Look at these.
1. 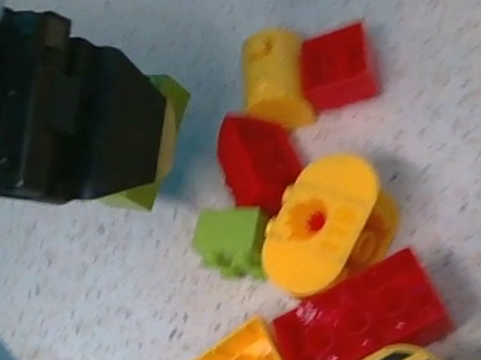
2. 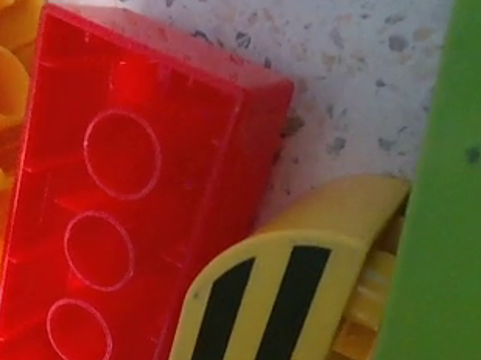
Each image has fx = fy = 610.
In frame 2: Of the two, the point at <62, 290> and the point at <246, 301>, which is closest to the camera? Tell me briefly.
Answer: The point at <246, 301>.
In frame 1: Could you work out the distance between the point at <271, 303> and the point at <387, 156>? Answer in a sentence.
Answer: That's roughly 8.6 centimeters.
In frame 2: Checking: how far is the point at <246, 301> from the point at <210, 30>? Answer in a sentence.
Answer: The distance is about 4.9 centimeters.
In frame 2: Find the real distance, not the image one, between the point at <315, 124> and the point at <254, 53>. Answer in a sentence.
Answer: The distance is about 1.5 centimeters.
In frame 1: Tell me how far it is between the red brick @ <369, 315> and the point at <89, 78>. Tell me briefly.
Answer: 13.8 centimeters or so.
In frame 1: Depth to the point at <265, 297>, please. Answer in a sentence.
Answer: The depth is 27.8 centimeters.
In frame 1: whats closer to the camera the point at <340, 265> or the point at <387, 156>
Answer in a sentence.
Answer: It's the point at <340, 265>.
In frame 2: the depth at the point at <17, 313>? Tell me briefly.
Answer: Approximately 10.3 centimeters.
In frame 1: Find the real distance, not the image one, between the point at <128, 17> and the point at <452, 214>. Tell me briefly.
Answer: Estimated: 27.0 centimeters.
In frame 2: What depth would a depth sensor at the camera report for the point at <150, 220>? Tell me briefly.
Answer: 8.7 centimeters, roughly.
